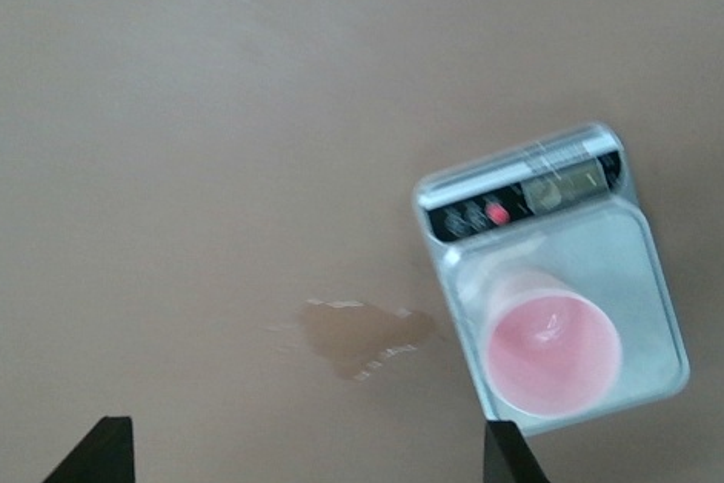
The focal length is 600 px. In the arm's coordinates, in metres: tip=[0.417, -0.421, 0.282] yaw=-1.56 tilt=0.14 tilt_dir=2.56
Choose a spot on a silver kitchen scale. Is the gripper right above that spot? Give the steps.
Silver kitchen scale: pixel (537, 233)
Going straight down, the gripper lands at: (365, 213)
Error right in the image: about 0.121 m
Error up in the image: about -0.008 m
Image right, in the arm's axes = (cos(yaw), sin(yaw)) = (cos(-1.56), sin(-1.56)) = (0.011, -1.000)
Image up, in the arm's axes = (-sin(yaw), cos(yaw)) = (1.000, 0.011)
Move = error right * image right + error up * image up = 0.121 * (0.011, -1.000) + (-0.008) * (1.000, 0.011) = (-0.007, -0.121) m
Target = tip + move = (0.417, -0.421) + (-0.007, -0.121) = (0.410, -0.542) m
Length of the move = sqrt((-0.007)^2 + (-0.121)^2) = 0.121 m
Lined up (within 0.02 m)? 0.121 >= 0.02, so no
